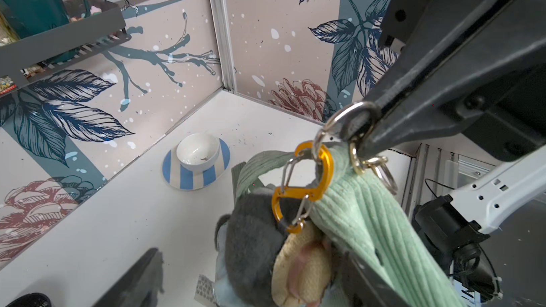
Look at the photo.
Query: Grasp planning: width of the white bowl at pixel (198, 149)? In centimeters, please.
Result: 11.9 centimeters wide.
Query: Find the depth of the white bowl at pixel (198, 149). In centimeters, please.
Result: Roughly 67.2 centimeters.
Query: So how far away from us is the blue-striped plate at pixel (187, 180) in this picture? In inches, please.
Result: Depth: 24.9 inches.
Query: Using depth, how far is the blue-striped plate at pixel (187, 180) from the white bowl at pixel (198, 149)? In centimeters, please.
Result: Roughly 9.0 centimeters in a straight line.
